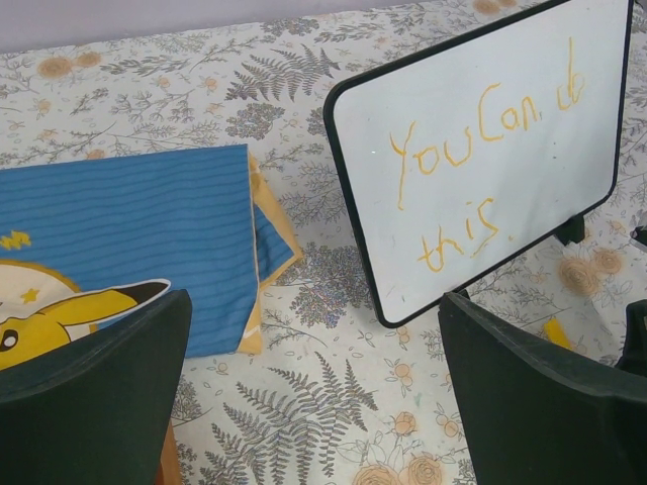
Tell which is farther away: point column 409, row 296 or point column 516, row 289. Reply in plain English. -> My answer is point column 516, row 289.
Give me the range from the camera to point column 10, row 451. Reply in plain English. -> 62mm from the camera.
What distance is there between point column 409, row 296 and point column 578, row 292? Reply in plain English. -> 190mm or so.
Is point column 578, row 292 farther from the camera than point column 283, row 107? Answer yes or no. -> No
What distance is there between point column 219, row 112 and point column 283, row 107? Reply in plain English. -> My estimate is 76mm.
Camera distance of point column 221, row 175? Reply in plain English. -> Point column 221, row 175 sits about 439mm away.
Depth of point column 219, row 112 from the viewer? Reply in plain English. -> About 516mm.
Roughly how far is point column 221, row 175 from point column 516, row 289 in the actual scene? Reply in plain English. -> Roughly 314mm.
